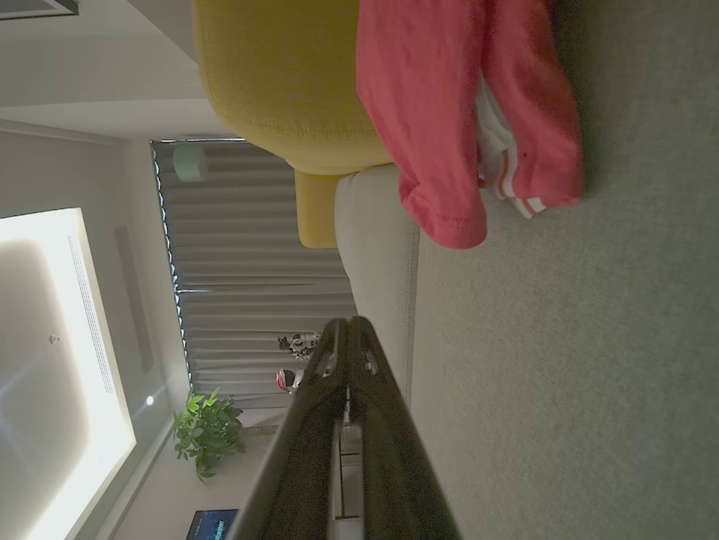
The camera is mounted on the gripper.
Q: Between the surface at (64, 304) and the surface at (686, 463), which is nearer the lens?
A: The surface at (686, 463), I think.
Q: Camera distance of the surface at (111, 173)? Measure in inches.
A: I'd estimate 132.6 inches.
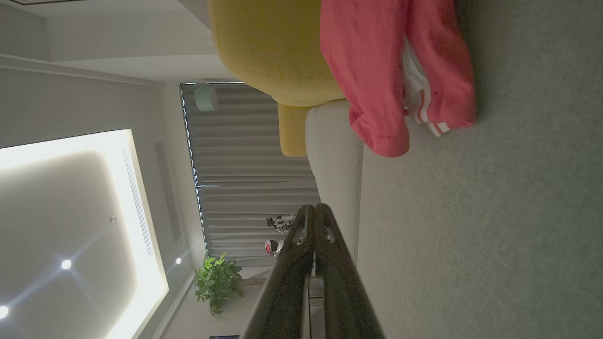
Q: Between the surface at (220, 216) and the surface at (73, 153), which is nearer the lens?
A: The surface at (73, 153), I think.
Q: Camera distance of the surface at (590, 185)? Measure in inches.
A: I'd estimate 3.7 inches.
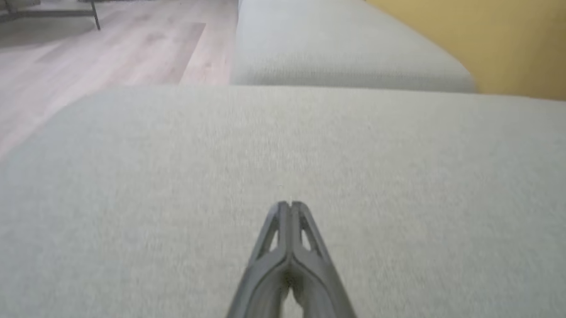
Q: Between the surface at (409, 136) and the surface at (328, 100), which is nearer the lens?
A: The surface at (409, 136), I think.
Q: Camera distance of the surface at (231, 94)? Measure in inches.
A: I'd estimate 17.0 inches.
